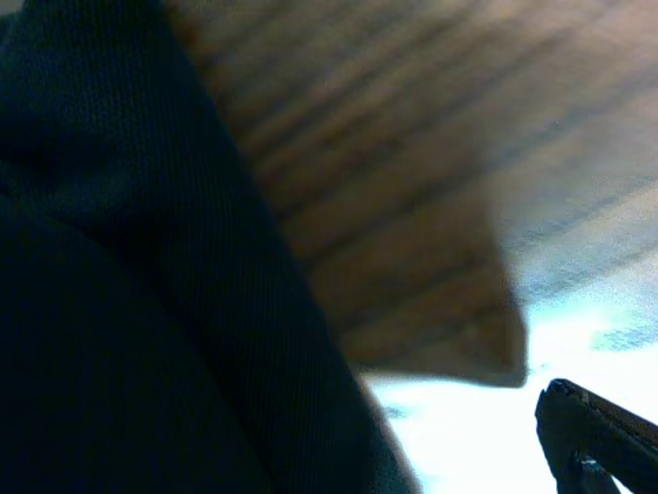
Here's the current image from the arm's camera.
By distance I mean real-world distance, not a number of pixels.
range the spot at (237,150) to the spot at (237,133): 0.3 centimeters
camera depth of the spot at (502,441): 10.9 centimeters
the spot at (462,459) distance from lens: 11.1 centimeters
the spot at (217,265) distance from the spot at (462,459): 7.7 centimeters
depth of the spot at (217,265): 9.8 centimeters
